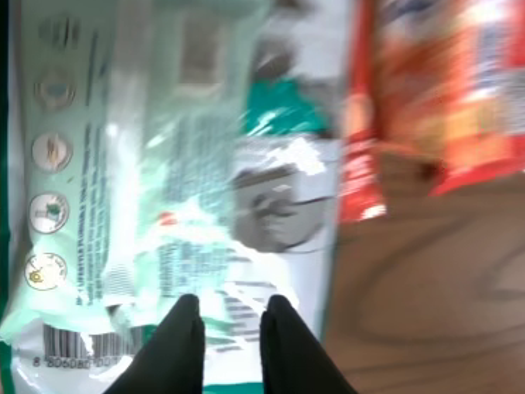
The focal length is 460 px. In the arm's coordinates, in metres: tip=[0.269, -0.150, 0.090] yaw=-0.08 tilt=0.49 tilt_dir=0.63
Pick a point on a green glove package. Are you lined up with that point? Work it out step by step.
Green glove package: at (170, 184)
Spot straight below the gripper: (153, 231)
Gap right in the image ≈ 0.006 m
Gap up in the image ≈ 0.016 m
Image right, in the arm's axes = (cos(yaw), sin(yaw)) = (cos(-0.08), sin(-0.08)) = (0.997, -0.080)
Image up, in the arm's axes = (-sin(yaw), cos(yaw)) = (0.080, 0.997)
Move = gap right × image right + gap up × image up = 0.006 × (0.997, -0.080) + 0.016 × (0.080, 0.997) = (0.007, 0.015) m
New position = tip + move = (0.269, -0.150) + (0.007, 0.015) = (0.276, -0.135) m
Length of the move = √(0.007² + 0.015²) = 0.017 m
Lined up (within 0.02 m)? 0.017 < 0.02, so yes
